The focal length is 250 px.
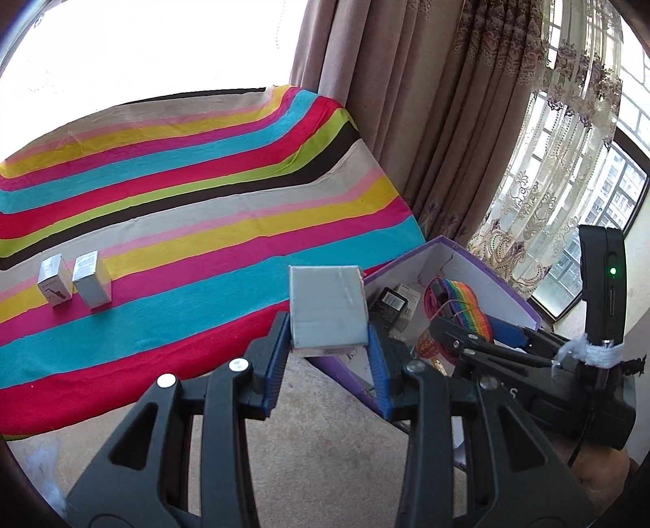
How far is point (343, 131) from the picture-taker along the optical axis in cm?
44.5

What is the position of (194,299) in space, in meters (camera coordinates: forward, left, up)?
(0.230, 0.138, -0.047)

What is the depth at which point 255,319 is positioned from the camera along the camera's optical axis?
0.228 meters

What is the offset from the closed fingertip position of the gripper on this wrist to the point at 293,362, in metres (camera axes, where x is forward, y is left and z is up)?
(0.067, 0.029, -0.058)

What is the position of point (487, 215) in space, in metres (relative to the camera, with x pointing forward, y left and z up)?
(0.972, -0.730, 0.175)

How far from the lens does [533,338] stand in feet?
0.476

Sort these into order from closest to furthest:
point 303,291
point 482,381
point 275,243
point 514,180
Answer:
point 482,381 < point 303,291 < point 275,243 < point 514,180

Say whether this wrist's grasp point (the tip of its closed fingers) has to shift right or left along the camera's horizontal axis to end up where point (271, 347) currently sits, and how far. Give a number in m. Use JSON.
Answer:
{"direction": "left", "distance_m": 0.021}

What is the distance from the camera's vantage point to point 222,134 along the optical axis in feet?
1.672

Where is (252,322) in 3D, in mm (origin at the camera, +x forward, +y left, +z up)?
(225, 72, -65)

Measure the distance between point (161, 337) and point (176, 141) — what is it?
47.0 centimetres

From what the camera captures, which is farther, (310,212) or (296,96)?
(296,96)

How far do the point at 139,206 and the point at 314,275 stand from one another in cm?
38.5

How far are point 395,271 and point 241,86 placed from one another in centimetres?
64.0

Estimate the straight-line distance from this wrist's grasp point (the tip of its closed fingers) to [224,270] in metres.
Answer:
0.183

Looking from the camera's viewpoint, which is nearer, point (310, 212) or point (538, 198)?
point (310, 212)

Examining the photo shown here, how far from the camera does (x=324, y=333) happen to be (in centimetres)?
10.8

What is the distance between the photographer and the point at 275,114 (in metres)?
0.549

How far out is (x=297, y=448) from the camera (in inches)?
4.20

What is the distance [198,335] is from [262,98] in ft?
2.097

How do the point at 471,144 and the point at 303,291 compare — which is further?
the point at 471,144

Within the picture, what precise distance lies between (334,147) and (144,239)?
37.8cm

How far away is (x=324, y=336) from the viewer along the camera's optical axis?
4.20 inches

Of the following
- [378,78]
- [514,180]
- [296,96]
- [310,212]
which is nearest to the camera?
[310,212]

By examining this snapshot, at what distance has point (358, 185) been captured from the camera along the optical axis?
0.454 metres

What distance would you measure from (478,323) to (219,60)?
0.752 meters

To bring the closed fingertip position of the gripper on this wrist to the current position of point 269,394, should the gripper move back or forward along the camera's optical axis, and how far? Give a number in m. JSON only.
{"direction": "back", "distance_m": 0.062}
